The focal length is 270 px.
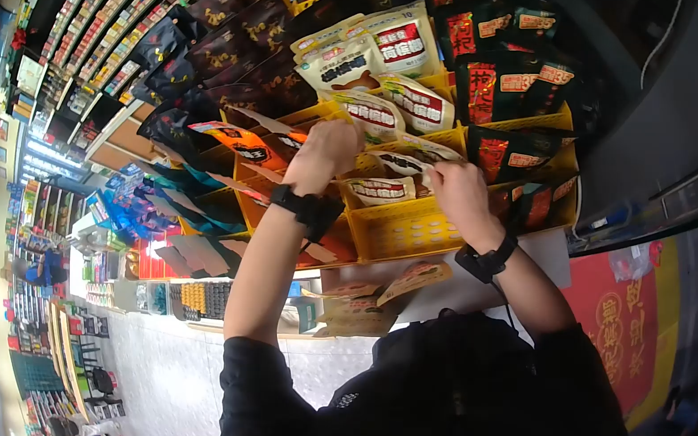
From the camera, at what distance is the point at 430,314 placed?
0.615 m

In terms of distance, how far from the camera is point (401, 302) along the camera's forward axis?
0.640 m

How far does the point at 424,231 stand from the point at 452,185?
326mm

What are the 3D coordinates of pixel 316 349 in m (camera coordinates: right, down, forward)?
(-0.194, 0.810, 1.542)

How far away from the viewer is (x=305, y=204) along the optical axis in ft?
1.080

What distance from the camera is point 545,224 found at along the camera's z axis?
19.89 inches

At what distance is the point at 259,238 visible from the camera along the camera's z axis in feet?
1.027

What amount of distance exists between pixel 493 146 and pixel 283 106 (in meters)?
0.433

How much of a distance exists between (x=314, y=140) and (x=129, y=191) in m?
0.709

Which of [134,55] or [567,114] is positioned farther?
[134,55]

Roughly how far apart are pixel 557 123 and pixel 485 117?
0.169 metres

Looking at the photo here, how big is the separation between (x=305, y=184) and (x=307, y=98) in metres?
0.338

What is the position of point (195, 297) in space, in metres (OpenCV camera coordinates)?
(-0.469, 0.250, 0.719)

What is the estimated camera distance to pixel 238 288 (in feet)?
0.983

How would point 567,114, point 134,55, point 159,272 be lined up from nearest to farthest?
point 567,114
point 134,55
point 159,272

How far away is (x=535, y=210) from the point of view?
0.446 meters

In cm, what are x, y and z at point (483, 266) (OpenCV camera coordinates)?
(20.1, 7.4, 37.2)

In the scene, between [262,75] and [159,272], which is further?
[159,272]

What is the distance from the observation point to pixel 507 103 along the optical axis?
400 millimetres

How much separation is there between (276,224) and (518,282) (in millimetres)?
326

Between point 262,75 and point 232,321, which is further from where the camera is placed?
point 262,75

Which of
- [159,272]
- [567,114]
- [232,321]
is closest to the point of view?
[232,321]

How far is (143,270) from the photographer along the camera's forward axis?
86.3 centimetres
